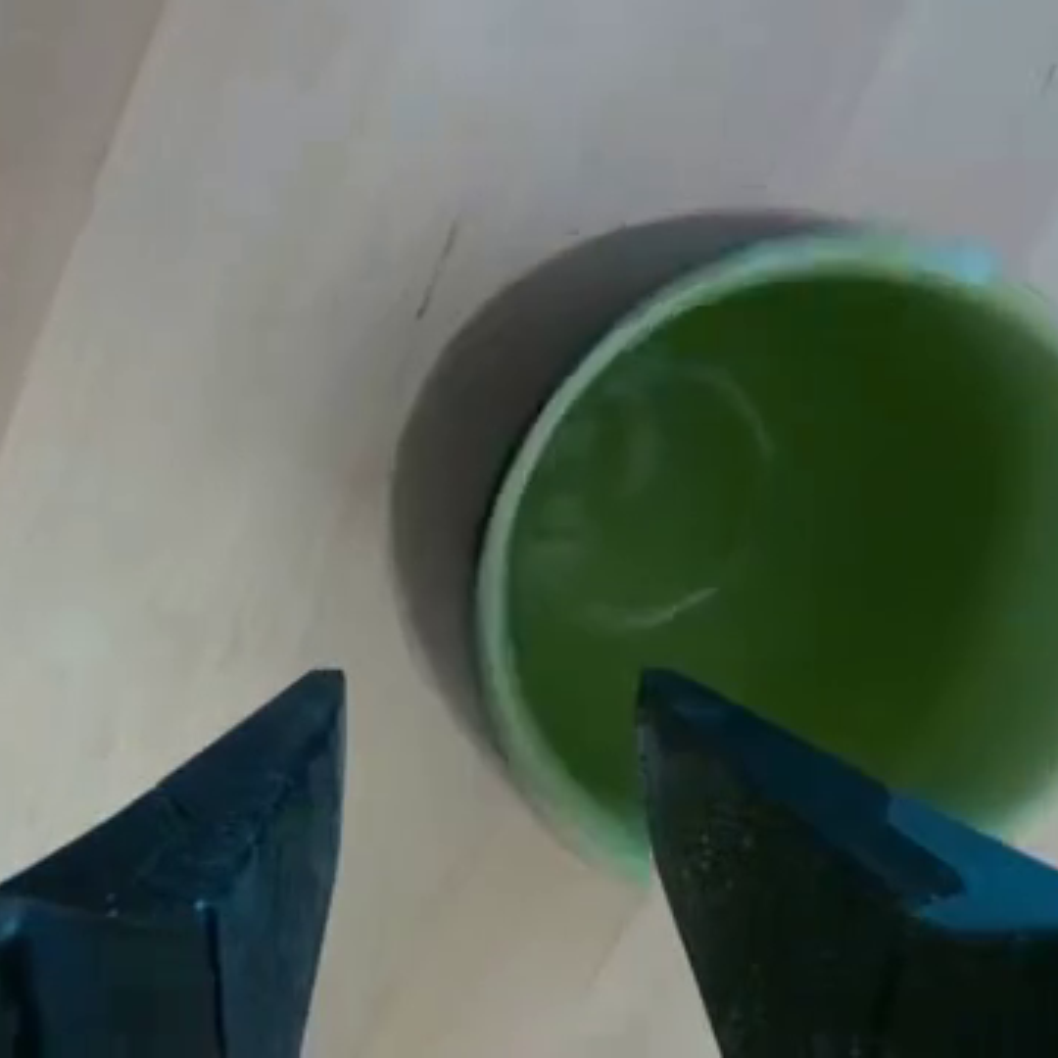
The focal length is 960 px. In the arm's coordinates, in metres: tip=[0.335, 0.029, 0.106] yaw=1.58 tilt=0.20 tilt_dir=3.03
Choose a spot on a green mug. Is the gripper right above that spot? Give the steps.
Green mug: pixel (824, 512)
Where the gripper would land: (476, 673)
Gap right in the picture ≈ 0.078 m
Gap up in the picture ≈ 0.010 m
Picture right, in the arm's axes = (cos(yaw), sin(yaw)) = (cos(1.58), sin(1.58)) = (-0.009, 1.000)
Picture up, in the arm's axes = (-sin(yaw), cos(yaw)) = (-1.000, -0.009)
Move = gap right × picture right + gap up × picture up = 0.078 × (-0.009, 1.000) + 0.010 × (-1.000, -0.009) = (-0.011, 0.078) m
Target = tip + move = (0.335, 0.029) + (-0.011, 0.078) = (0.324, 0.107) m
Length of the move = √((-0.011)² + 0.078²) = 0.079 m
Lined up (within 0.02 m)? 0.079 ≥ 0.02, so no
